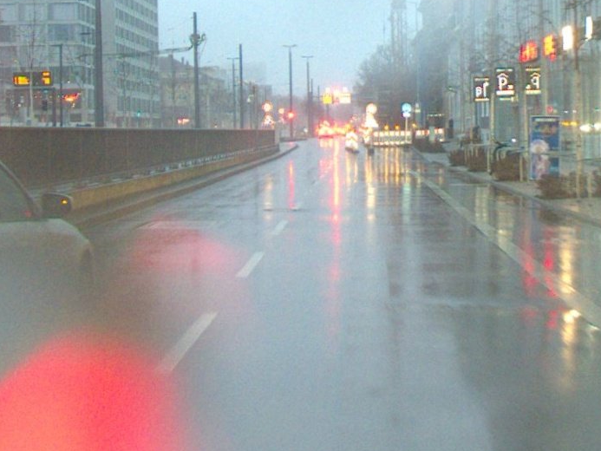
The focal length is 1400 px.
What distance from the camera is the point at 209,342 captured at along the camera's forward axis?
10068mm

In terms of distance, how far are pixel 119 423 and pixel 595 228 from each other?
13228mm

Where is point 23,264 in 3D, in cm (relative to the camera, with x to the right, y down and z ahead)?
(-146, 19, 751)

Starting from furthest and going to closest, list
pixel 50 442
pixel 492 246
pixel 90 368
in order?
pixel 492 246
pixel 90 368
pixel 50 442

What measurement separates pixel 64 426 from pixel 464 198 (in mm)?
13134

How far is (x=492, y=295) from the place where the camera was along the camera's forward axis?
19.8 metres

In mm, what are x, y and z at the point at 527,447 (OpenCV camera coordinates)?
(3186, 2959, 19685)

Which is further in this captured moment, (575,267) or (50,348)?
(575,267)

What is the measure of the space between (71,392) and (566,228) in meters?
12.7

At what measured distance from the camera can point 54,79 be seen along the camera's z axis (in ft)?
200

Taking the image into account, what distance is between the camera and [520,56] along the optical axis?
64.4 feet

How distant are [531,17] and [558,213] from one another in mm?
2662

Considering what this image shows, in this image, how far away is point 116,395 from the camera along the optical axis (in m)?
7.99

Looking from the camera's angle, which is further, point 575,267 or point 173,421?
point 575,267

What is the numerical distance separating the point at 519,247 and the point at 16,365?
13.3 meters

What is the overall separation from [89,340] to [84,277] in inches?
19.5

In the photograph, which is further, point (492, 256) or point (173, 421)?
point (492, 256)

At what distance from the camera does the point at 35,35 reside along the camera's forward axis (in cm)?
5163

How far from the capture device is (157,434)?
22.9 ft

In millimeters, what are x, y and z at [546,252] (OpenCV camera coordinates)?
(3474, 368, 19630)

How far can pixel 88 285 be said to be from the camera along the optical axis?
9.09 meters

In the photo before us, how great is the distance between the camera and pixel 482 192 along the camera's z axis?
775 inches

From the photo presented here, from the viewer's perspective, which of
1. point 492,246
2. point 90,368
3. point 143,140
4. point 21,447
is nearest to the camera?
point 21,447
